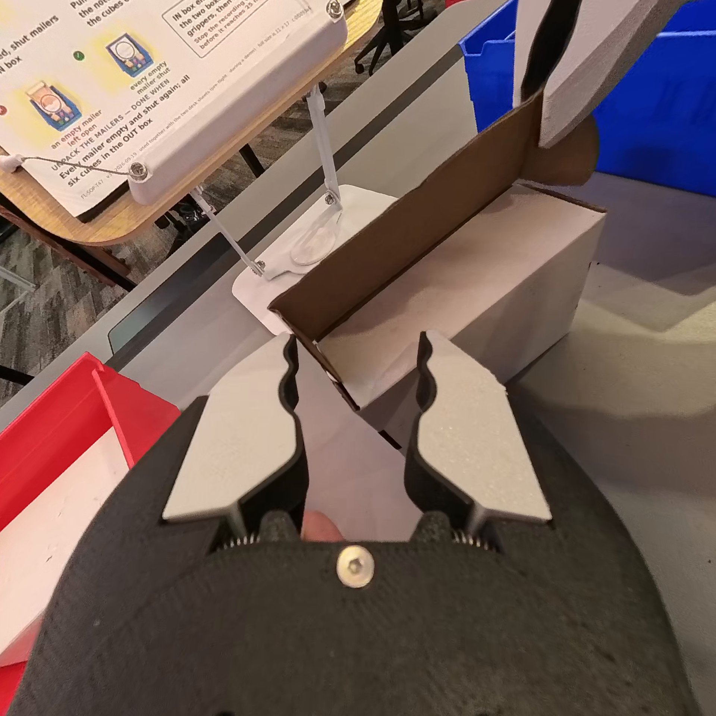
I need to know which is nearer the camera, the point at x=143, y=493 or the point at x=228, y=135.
point at x=143, y=493
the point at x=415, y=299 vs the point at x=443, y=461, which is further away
point at x=415, y=299
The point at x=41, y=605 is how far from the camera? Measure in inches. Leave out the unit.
8.4
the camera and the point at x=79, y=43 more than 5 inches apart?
Yes
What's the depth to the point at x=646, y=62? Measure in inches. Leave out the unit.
8.1
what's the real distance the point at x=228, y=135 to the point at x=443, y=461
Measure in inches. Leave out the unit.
11.0
